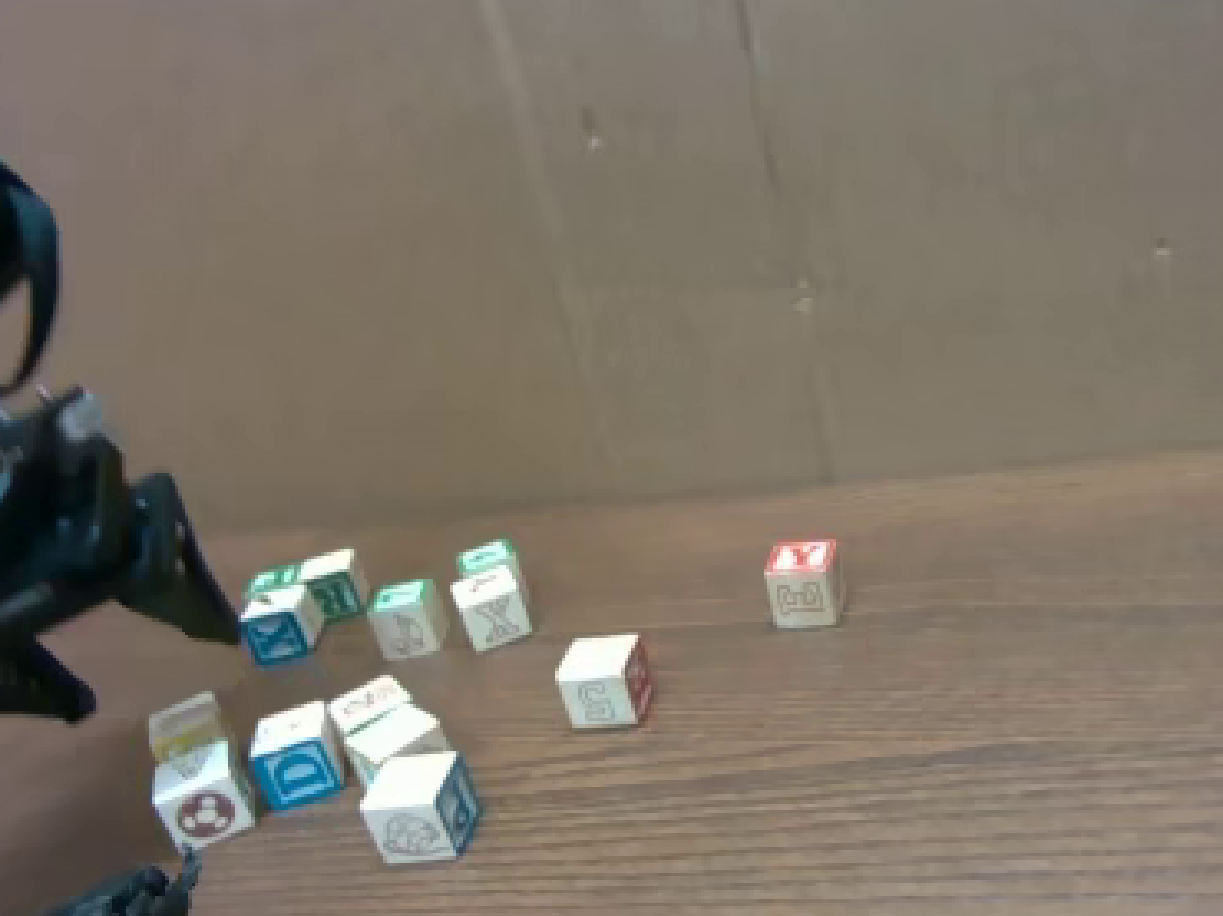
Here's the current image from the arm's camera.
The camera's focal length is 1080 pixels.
To bring the green-faced cube near (408, 616) over to the hammer-print cube near (295, 768), does the robot need to move it down or up in the image? down
Must the small pale cube near (421, 808) go left or right to be in the horizontal centre of the picture? right
In the wrist camera's frame, what's the left/right, up/down and forward/back translation from the small pale cube near (421, 808) to the hammer-print cube near (295, 768)? Answer in centimetres. Use signs: + is right and up and forward. (-7.2, 0.1, 5.9)
Does the small pale cube near (421, 808) measure wider than 8.3cm? No.
Fingers open to 8cm. Is the hammer-print cube near (295, 768) narrow enough for them? Yes.
Right or left: which way would the green-faced cube near (408, 616) need to move to be horizontally centred in the frame? right
